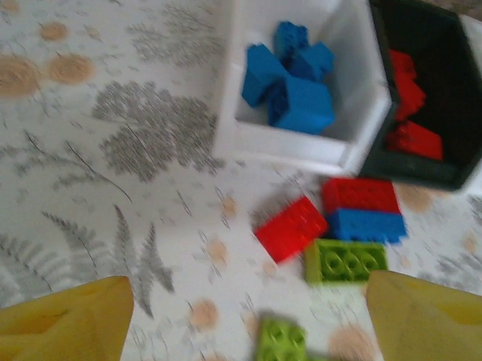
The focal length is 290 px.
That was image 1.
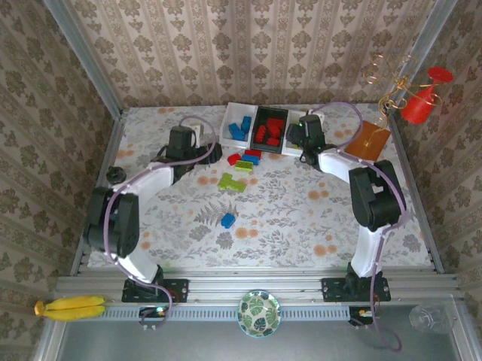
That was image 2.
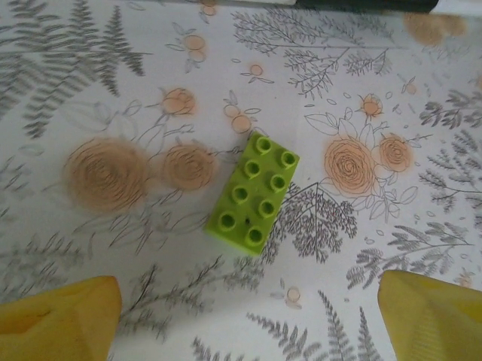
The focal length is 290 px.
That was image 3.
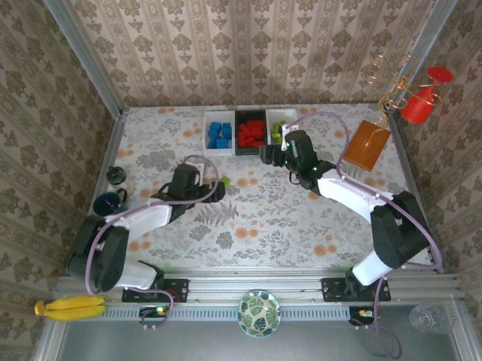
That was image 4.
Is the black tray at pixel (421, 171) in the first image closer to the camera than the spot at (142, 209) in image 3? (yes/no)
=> No
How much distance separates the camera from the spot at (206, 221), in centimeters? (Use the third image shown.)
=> 15.6
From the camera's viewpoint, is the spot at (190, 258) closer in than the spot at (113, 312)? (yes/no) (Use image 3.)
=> No
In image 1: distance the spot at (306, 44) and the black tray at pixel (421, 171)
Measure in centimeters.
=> 16.5
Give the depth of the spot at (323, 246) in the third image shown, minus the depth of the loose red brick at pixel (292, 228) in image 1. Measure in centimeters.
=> -4.5
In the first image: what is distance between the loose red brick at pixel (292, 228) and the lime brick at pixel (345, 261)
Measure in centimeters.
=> 4.8
